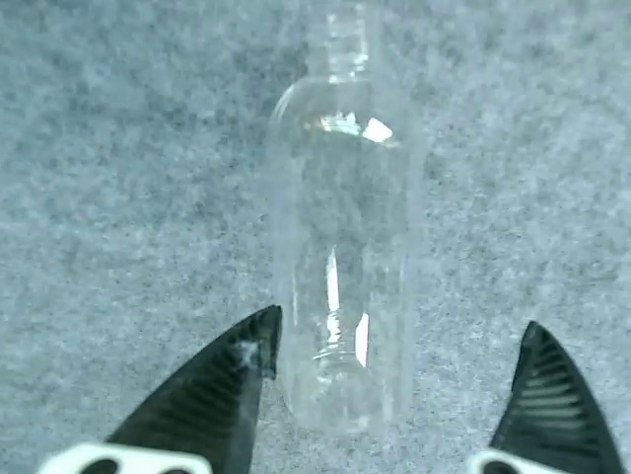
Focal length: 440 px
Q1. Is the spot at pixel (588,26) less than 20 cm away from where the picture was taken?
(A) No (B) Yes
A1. B

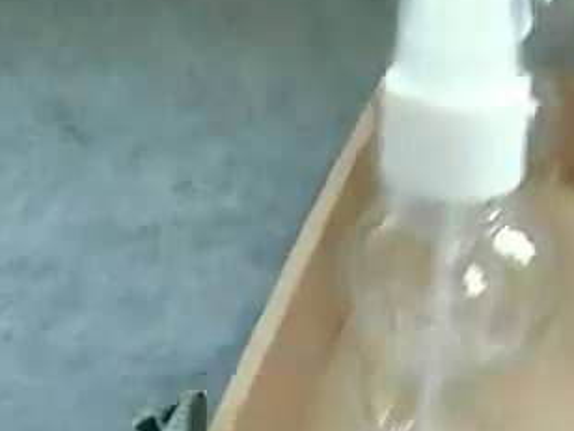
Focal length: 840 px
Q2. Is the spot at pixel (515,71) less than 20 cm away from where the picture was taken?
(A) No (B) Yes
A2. B

